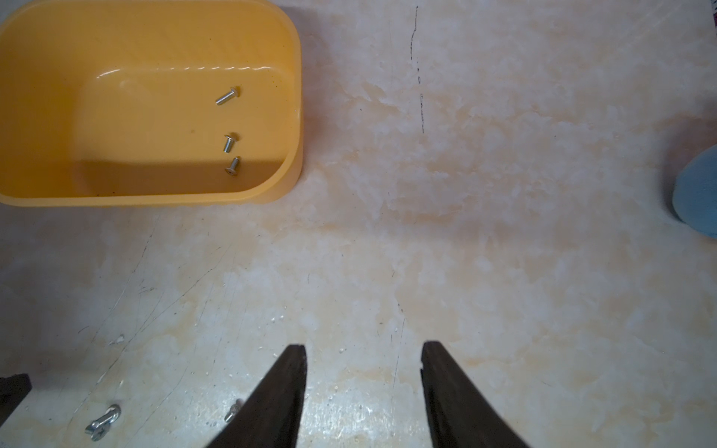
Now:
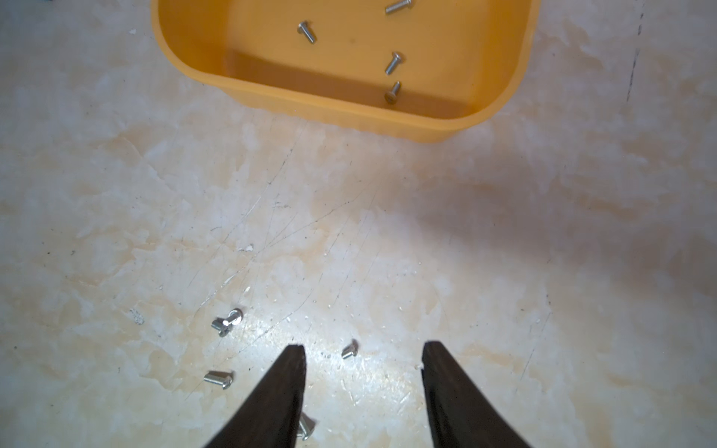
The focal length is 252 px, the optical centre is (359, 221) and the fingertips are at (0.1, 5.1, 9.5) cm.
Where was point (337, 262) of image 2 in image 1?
[209, 328]
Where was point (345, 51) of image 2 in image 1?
[188, 140]
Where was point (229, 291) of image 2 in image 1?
[104, 389]
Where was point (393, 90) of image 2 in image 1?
[232, 166]
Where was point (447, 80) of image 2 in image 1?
[278, 145]
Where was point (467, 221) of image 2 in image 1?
[319, 258]
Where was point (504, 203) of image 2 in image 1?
[347, 236]
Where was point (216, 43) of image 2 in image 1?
[62, 159]
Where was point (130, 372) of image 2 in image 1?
out of view
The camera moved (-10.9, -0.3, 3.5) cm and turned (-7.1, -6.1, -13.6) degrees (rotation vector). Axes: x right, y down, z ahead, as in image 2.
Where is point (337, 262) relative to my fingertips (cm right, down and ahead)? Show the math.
Same point in image 1: (209, 328)
Lens distortion: small
With the camera's turn undone = (209, 328) rotated by (7.1, 6.1, 13.6) degrees = (232, 257)
Parallax in x = 232 - 337 = -105 px
Pixels from centre = 232 - 359 = -127 px
Depth = (focal length · move right - pixels from centre · move ahead) / parallax = (252 · (-10.9) - (-127) · 3.5) / (-105) = (-2746.8 - (-444.5)) / (-105) = -2302.3 / (-105) = 21.9 cm
Right of the camera ≈ -2.0 cm
Down from the camera ≈ 3.4 cm
Offset = (right, down, depth) - fingertips = (-2.0, 3.4, 21.9) - (0.1, 5.1, 9.5) = (-2.1, -1.7, 12.4) cm
Would the fingertips close on that exact spot? no
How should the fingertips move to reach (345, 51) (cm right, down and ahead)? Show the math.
Same point in image 1: (188, 140)
Lens distortion: small
With the camera's turn undone = (188, 140) rotated by (7.1, 6.1, 13.6) degrees = (243, 75)
Parallax in x = 243 - 345 = -102 px
Pixels from centre = 243 - 359 = -116 px
Depth = (focal length · move right - pixels from centre · move ahead) / parallax = (252 · (-10.9) - (-116) · 3.5) / (-102) = (-2746.8 - (-406)) / (-102) = -2340.8 / (-102) = 22.9 cm
Right of the camera ≈ -1.3 cm
Down from the camera ≈ -14.4 cm
Offset = (right, down, depth) - fingertips = (-1.3, -14.4, 22.9) - (0.1, 5.1, 9.5) = (-1.4, -19.5, 13.4) cm
Would the fingertips close on that exact spot? no
